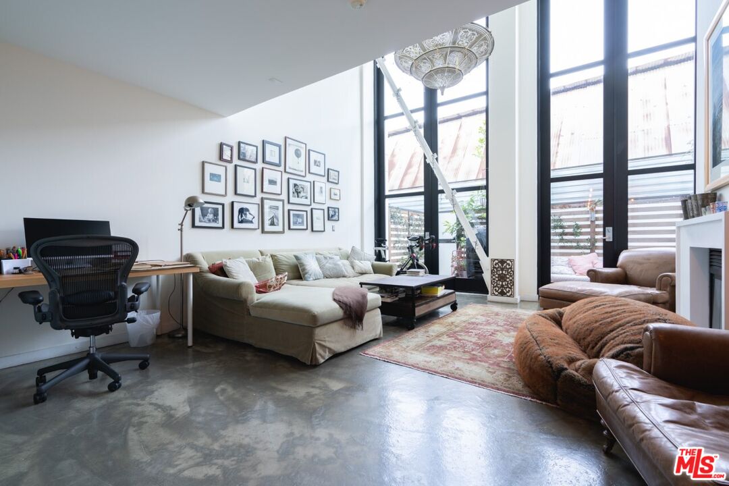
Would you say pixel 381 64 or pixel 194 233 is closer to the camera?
pixel 194 233

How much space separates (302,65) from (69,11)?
63.3 inches

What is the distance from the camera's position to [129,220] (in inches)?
129

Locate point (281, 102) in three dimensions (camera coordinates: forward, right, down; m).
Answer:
(4.87, -1.23, -2.09)

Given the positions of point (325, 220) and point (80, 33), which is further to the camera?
point (325, 220)

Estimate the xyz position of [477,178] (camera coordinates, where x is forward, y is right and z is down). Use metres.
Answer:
(5.80, 2.01, -1.15)

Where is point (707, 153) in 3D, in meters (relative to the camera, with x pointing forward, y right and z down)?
(2.89, 3.04, -0.79)

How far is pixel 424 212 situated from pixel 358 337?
3.84 meters

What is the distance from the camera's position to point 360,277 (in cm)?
479

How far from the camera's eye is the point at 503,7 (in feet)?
7.23

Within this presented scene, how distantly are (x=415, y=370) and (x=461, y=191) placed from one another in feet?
13.9

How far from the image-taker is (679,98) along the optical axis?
4.29 meters

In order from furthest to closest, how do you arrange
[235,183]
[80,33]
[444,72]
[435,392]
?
[235,183] → [444,72] → [80,33] → [435,392]

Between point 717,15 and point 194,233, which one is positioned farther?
point 194,233

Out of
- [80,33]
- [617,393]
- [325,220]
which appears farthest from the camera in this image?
[325,220]

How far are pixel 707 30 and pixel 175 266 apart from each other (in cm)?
532

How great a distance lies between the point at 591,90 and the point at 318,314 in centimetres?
524

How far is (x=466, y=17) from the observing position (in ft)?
7.55

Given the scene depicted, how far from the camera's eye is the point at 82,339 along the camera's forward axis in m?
2.95

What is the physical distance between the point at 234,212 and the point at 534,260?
178 inches

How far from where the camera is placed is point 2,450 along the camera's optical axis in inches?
59.8

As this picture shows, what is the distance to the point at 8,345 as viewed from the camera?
2578 millimetres

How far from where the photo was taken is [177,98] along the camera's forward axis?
360 centimetres
